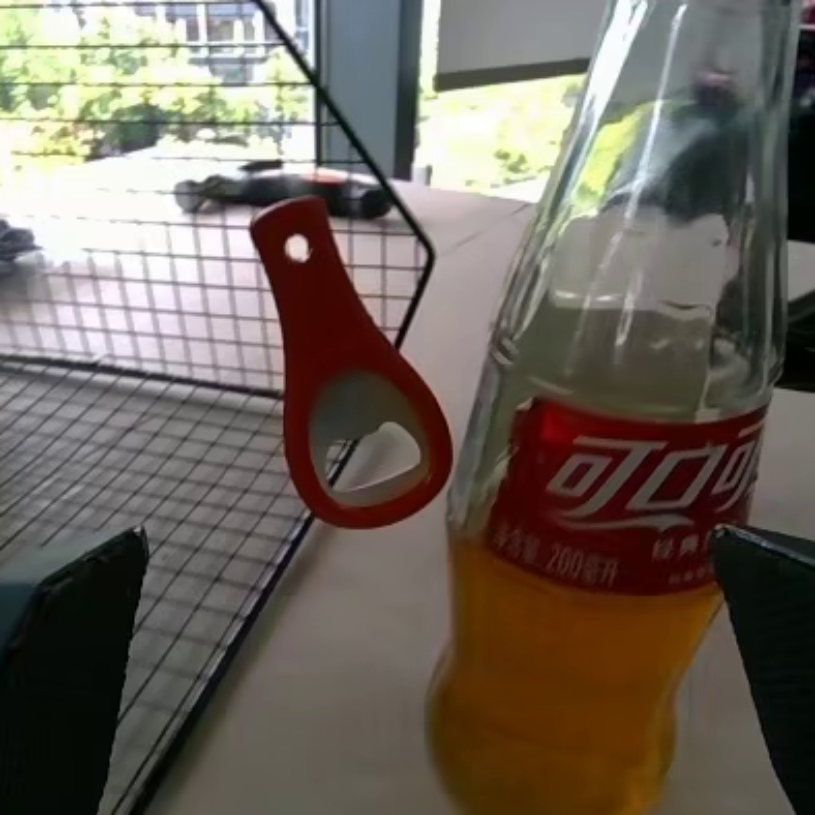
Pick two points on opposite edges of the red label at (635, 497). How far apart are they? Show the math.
Real span ≈ 4.5 cm
Edge pixels: (499, 493), (749, 502)
Span in pixels = sqrt((749 - 499)^2 + (502 - 493)^2) = 250 px
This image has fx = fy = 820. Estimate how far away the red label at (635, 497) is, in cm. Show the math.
Distance = focal length * real span / span in pixels = 820 * 4.5 / 250 = 14.8 cm
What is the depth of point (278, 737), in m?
0.202
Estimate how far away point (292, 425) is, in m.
0.183
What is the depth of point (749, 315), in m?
0.136
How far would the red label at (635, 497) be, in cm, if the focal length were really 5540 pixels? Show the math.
Distance = focal length * real span / span in pixels = 5540 * 4.5 / 250 = 99.7 cm
